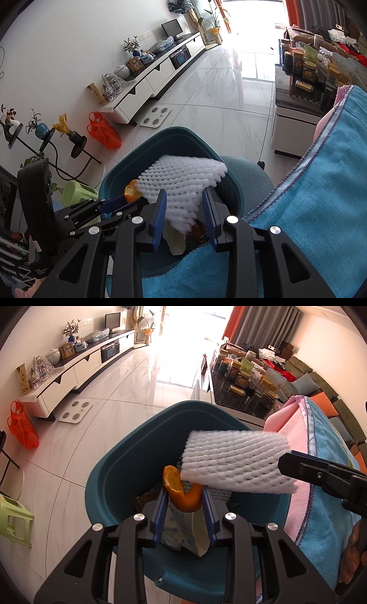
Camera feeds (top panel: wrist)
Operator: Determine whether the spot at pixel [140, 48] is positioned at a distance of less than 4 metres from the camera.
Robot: yes
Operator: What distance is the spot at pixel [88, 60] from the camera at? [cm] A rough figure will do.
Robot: roughly 120 centimetres
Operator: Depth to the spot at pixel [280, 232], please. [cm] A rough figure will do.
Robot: roughly 6 centimetres
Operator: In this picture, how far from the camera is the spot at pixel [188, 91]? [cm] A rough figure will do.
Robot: roughly 164 centimetres
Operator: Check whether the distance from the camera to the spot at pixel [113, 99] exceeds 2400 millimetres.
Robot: no
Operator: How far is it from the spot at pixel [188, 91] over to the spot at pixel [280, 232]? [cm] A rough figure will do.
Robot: roughly 174 centimetres
